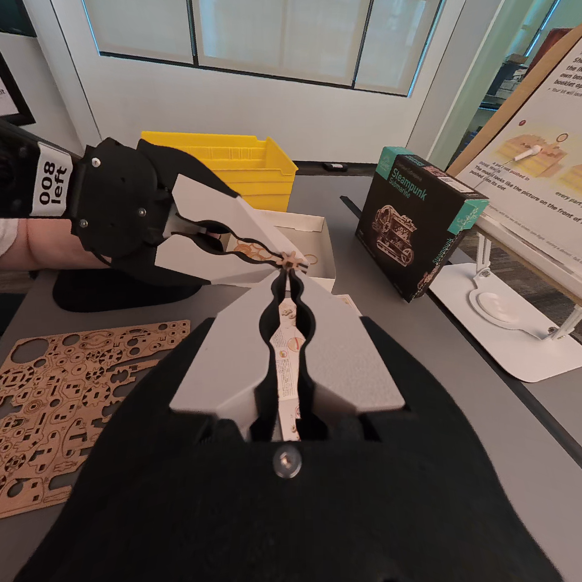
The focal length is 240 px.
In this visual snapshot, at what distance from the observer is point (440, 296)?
1.348 feet

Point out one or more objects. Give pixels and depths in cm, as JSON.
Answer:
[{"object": "yellow bin", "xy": [252, 170], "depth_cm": 44.2}, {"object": "punched wooden sheet", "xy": [63, 393], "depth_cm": 24.0}, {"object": "gear", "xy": [288, 259], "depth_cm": 15.6}]

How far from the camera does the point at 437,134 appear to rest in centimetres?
270.2

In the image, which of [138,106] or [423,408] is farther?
[138,106]

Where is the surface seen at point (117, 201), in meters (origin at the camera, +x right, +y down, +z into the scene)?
(-0.112, -0.058, 0.159)

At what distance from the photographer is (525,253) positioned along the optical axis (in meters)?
0.276

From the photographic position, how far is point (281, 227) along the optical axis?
50.4 centimetres

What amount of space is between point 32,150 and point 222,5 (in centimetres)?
283.5

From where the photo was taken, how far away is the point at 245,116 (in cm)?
239.6

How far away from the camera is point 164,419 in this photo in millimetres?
61

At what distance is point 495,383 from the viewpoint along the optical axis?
0.312 meters

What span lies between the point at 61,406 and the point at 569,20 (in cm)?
511.4

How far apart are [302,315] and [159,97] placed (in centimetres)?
286.4

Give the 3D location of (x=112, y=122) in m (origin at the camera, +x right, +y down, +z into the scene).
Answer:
(-1.559, -1.471, 2.137)

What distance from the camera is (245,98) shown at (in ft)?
7.569

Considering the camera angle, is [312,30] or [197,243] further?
[312,30]

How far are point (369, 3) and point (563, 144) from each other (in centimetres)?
305.0

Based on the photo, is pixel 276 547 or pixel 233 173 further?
pixel 233 173
